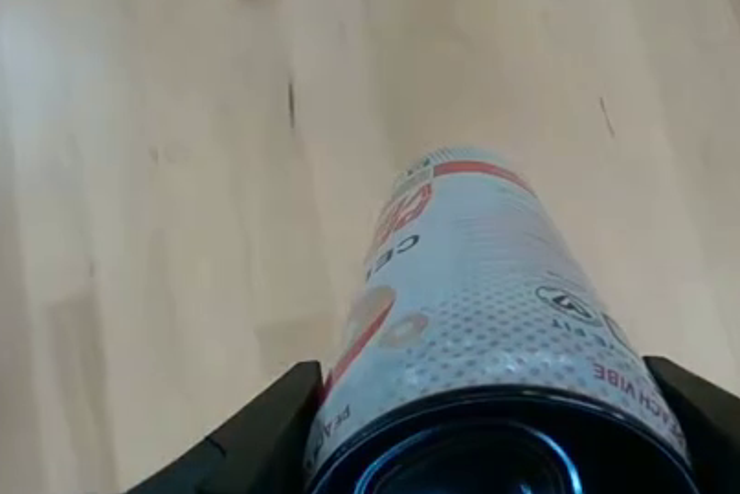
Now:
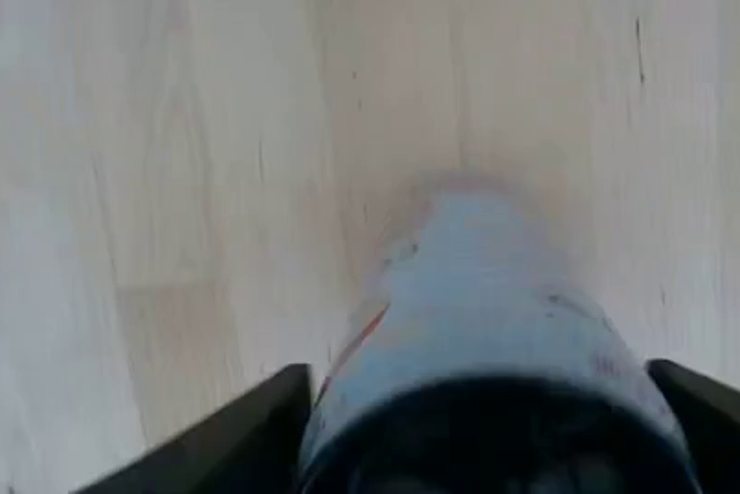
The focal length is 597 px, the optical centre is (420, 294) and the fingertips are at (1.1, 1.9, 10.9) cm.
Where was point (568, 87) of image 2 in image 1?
[562, 146]
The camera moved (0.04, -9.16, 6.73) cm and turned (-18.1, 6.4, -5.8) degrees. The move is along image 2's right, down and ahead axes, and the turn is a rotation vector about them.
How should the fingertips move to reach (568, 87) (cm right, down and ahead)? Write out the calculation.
In image 1: (562, 146)
Lens distortion: small
Corrected for the turn = (562, 146) rotated by (18.1, -6.4, 5.8) degrees = (533, -58)
Disparity in y = -58 - 87 = -145 px
Pixels from centre = -58 - 294 = -352 px
Depth = (focal length * move down - pixels from centre * move ahead) / disparity = (597 * (-9.16) - (-352) * 6.73) / (-145) = (-5468.52 - (-2368.96)) / (-145) = -3099.56 / (-145) = 21.4 cm
Right of the camera = (x - centre x) * depth / focal length = (568 - 420) * 21.4 / 597 = 5.3 cm
Down from the camera = (y - centre y) * depth / focal length = (87 - 294) * 21.4 / 597 = -7.4 cm
Offset = (right, down, depth) - fingertips = (5.3, -7.4, 21.4) - (1.1, 1.9, 10.9) = (4.2, -9.3, 10.5) cm
Between the fingers? no
